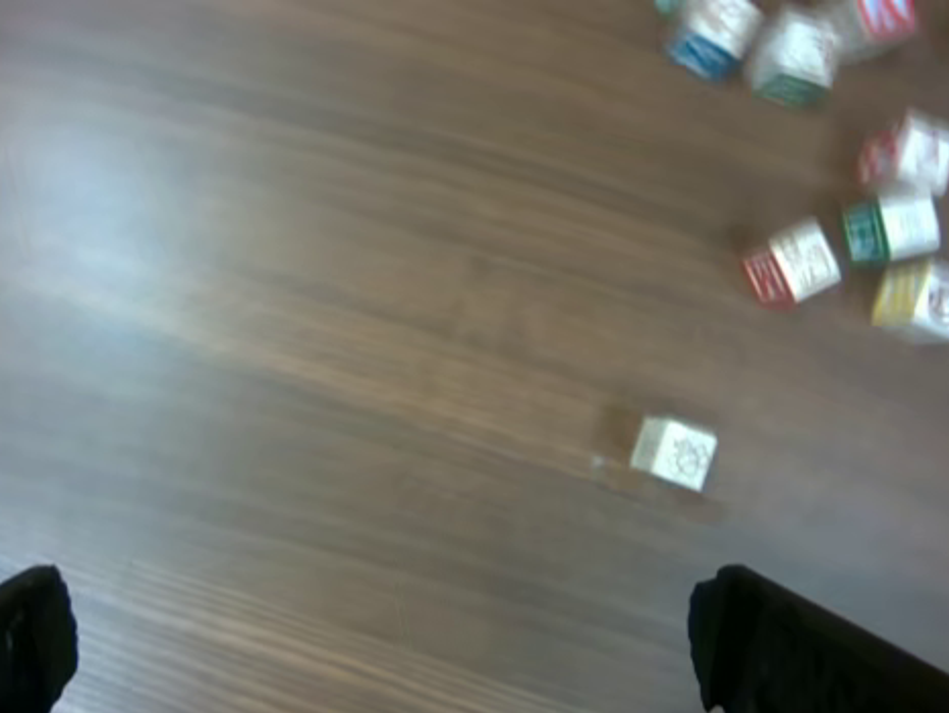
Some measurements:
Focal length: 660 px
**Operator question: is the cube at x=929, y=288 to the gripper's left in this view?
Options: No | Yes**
No

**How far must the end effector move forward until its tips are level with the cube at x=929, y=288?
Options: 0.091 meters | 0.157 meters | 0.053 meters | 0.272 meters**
0.272 meters

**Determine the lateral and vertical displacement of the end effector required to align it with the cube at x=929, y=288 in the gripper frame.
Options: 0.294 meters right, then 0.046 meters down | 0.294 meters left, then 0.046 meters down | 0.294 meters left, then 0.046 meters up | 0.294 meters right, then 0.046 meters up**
0.294 meters right, then 0.046 meters down

